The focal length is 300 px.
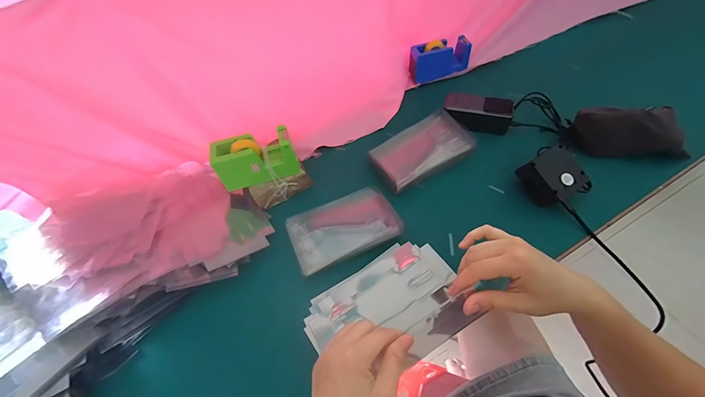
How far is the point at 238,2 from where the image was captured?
468 mm

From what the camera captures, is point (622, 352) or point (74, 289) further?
point (74, 289)

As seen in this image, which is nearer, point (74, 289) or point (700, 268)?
point (74, 289)

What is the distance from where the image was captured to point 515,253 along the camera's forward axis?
291 millimetres

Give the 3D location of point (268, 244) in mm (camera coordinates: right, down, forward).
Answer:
(-139, 76, 500)

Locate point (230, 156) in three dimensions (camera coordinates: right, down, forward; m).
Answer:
(-0.191, -0.066, 0.473)

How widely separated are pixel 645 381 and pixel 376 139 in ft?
1.722

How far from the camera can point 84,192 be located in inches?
21.01

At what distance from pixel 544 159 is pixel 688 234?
1.277m

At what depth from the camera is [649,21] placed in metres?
0.856

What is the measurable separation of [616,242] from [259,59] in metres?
1.522

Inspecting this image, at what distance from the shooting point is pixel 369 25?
562 mm

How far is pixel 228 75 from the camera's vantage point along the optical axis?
0.509m

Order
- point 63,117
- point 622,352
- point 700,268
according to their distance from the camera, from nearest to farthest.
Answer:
point 622,352
point 63,117
point 700,268

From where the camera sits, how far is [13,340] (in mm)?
374

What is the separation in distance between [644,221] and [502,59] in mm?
1023

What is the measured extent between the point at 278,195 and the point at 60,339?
340 millimetres

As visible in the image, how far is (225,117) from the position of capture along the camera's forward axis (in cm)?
53.6

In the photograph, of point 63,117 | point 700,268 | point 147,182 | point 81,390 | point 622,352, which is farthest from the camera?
point 700,268

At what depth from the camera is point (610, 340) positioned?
305 mm

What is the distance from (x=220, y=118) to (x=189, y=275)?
268 millimetres

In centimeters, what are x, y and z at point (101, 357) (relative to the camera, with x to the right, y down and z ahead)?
(-34.1, 21.5, 41.1)
